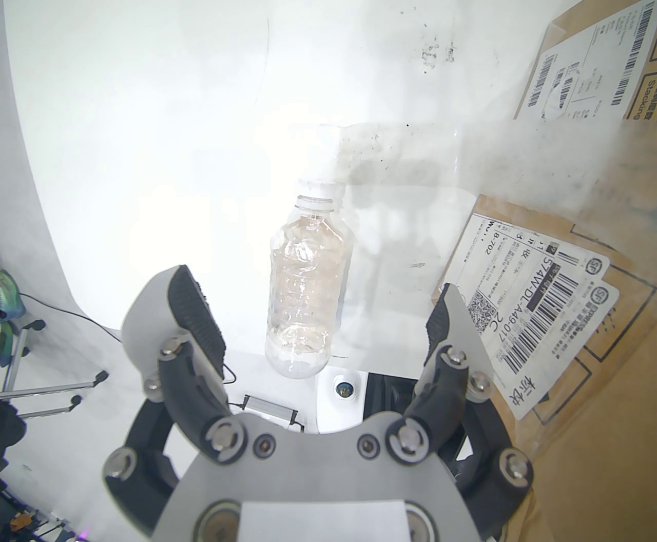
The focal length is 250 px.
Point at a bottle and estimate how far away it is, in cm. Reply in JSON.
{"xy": [309, 251], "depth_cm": 19.7}
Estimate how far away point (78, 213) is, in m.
0.258
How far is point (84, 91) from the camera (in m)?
0.204
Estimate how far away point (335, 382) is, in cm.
66.6
